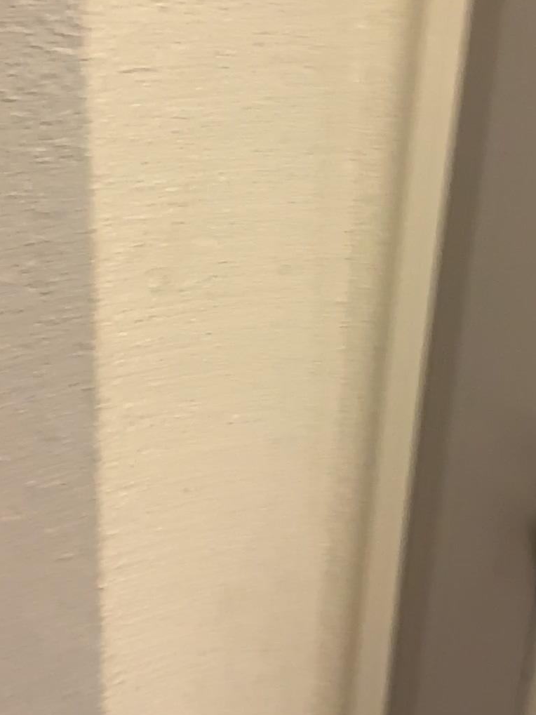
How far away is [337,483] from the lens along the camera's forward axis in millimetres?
983

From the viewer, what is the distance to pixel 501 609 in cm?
103

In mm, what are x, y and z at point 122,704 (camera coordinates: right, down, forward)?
(-96, 227, 775)

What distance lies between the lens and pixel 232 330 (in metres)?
0.77

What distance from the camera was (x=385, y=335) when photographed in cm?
91

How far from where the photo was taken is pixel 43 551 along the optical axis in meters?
0.72

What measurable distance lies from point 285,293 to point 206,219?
0.50 ft

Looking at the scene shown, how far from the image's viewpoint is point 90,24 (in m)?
0.55

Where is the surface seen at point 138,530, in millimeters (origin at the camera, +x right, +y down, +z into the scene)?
(-83, 110, 737)

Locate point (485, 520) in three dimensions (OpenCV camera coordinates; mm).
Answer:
(181, 134, 955)

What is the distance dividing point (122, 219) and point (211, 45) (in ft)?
0.41

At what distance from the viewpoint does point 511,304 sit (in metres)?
0.84

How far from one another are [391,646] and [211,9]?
574mm

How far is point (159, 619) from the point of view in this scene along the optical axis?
815 mm

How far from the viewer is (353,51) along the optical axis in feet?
2.57
